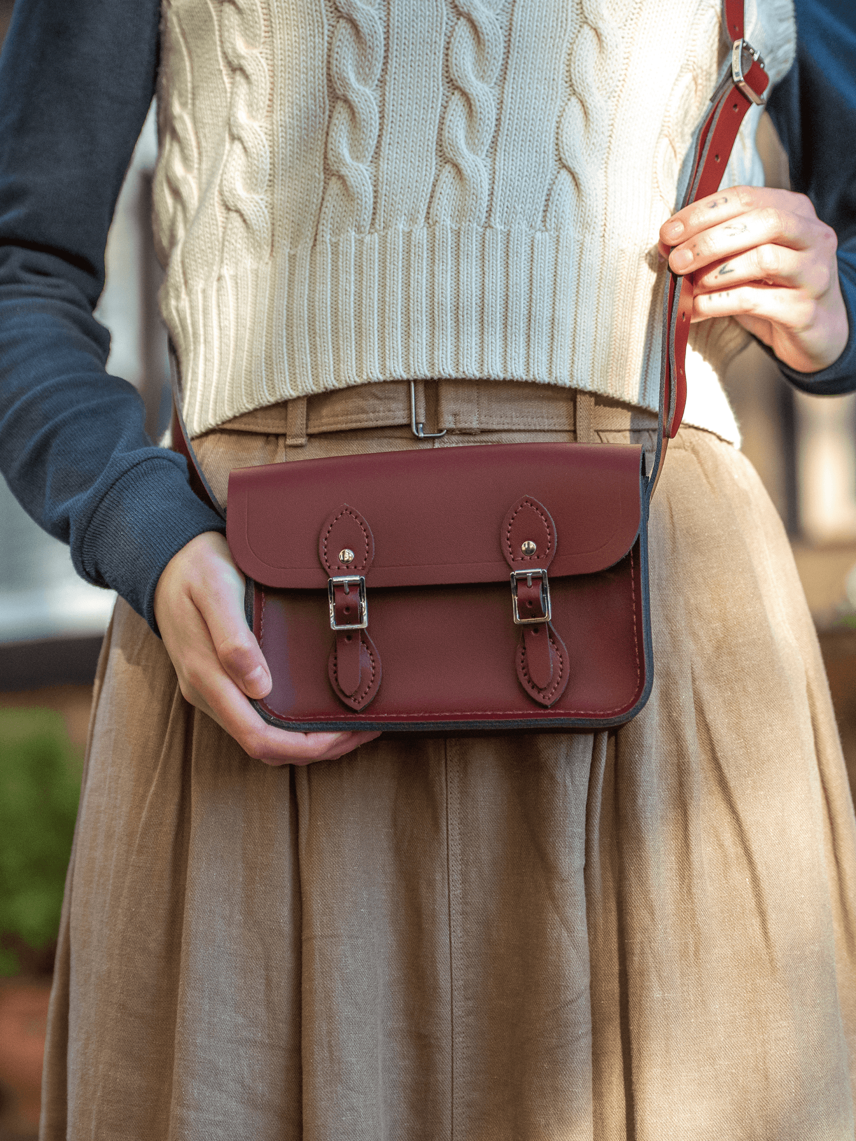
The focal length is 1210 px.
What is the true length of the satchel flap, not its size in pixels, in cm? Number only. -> 20.0
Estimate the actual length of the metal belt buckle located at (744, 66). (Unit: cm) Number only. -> 3.5
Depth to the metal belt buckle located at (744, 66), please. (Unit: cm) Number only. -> 62.6
